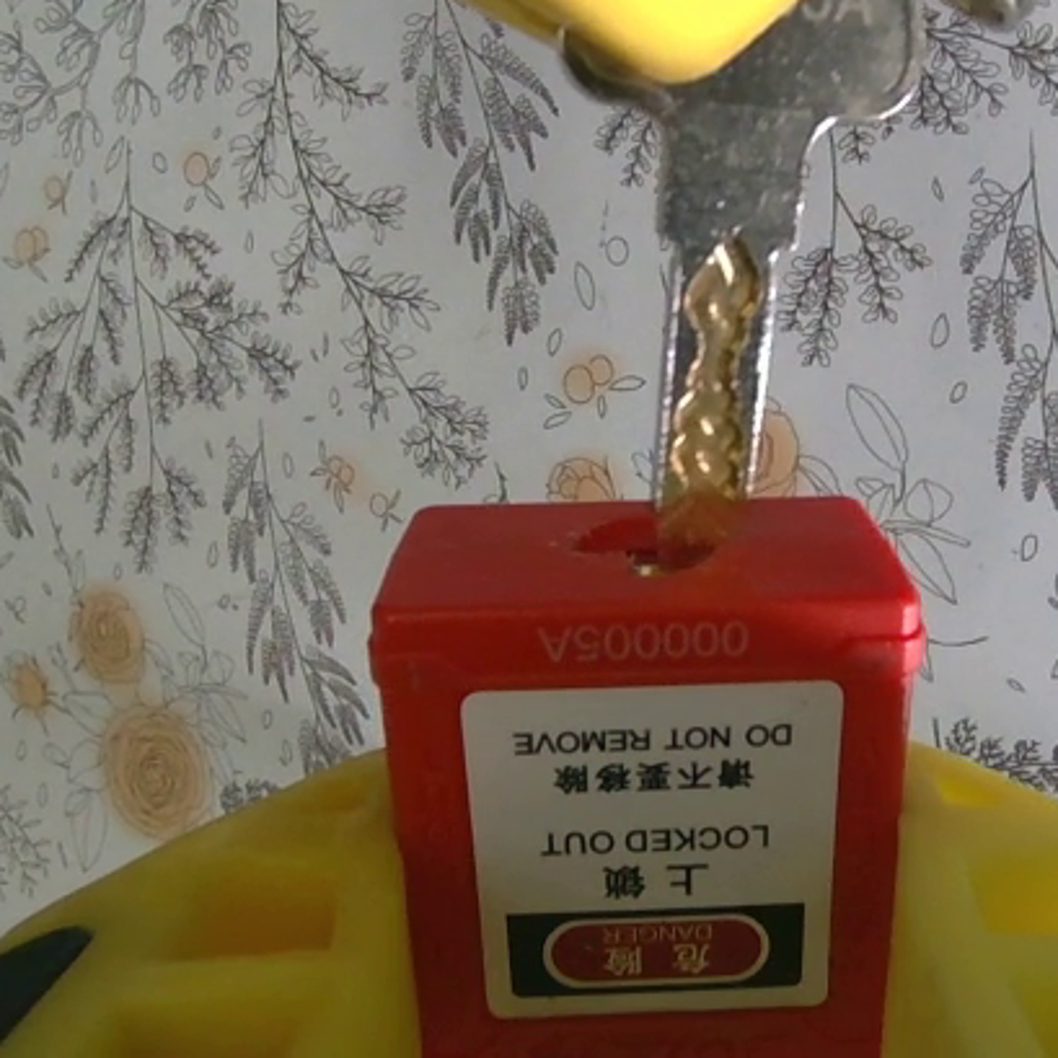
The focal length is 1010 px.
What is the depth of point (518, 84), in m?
0.241
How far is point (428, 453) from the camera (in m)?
0.254
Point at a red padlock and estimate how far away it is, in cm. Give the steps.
Location: (645, 766)
Endpoints: (391, 778), (901, 778)
Span in the image = 901 − 391 = 510 px
Real span ≈ 3.6 cm
Distance = focal length × real span ÷ span in the image = 1010 × 3.6 ÷ 510 = 7.1 cm
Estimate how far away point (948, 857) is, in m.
0.070
